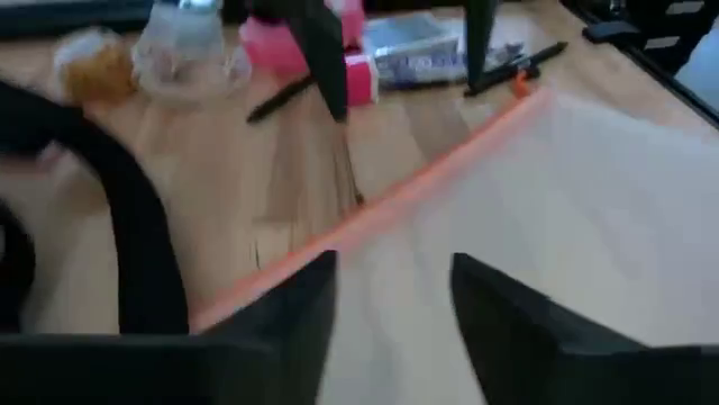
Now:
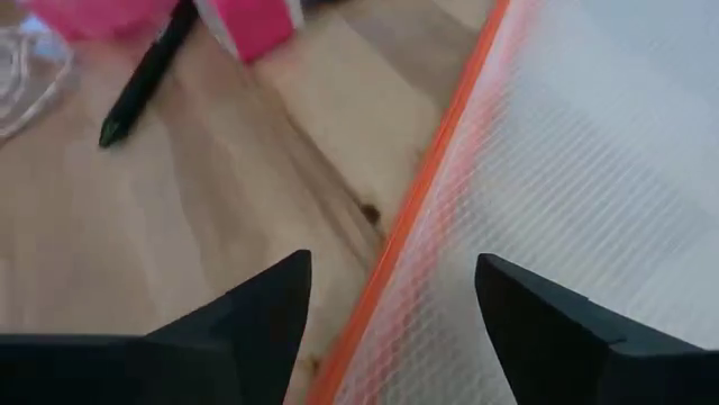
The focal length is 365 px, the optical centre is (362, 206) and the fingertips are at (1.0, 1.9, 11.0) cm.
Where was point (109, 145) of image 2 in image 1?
[249, 122]
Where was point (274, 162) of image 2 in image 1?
[325, 161]
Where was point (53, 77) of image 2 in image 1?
[238, 80]
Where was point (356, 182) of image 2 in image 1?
[360, 183]
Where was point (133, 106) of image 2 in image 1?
[269, 107]
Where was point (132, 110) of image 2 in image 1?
[267, 109]
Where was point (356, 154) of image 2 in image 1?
[369, 171]
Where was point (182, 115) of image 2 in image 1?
[292, 121]
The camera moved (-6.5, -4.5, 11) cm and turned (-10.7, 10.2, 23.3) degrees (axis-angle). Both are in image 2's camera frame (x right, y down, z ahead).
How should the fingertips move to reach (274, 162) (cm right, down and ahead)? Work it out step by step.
In image 1: (325, 161)
Lens distortion: small
Corrected for the turn = (325, 161) rotated by (10.7, -10.2, -23.3) degrees = (226, 122)
Parallax in x = 226 − 274 = -48 px
Pixels from centre = 226 − 362 = -136 px
Depth = (focal length × move right − pixels from centre × move ahead) / parallax = (365 × (-6.5) − (-136) × 11) / (-48) = (-2372.5 − (-1496)) / (-48) = -876.5 / (-48) = 18.3 cm
Right of the camera = (x − centre x) × depth / focal length = (274 − 362) × 18.3 / 365 = -4.4 cm
Down from the camera = (y − centre y) × depth / focal length = (162 − 206) × 18.3 / 365 = -2.2 cm
From the fingertips = (right, down, depth) − fingertips = (-4.4, -2.2, 18.3) − (1.0, 1.9, 11.0) = (-5.4, -4.1, 7.3) cm
Between the fingers? no
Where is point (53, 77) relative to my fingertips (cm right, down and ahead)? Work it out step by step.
In image 1: (238, 80)
Lens distortion: small, but there's too little parallax to triangulate reliably
Depth by eye ≈ 23.3 cm
Right of the camera ≈ -20.1 cm
Down from the camera ≈ -8.3 cm
From the fingertips = (right, down, depth) − fingertips = (-20.1, -8.3, 23.3) − (1.0, 1.9, 11.0) = (-21.1, -10.2, 12.3) cm
Between the fingers? no
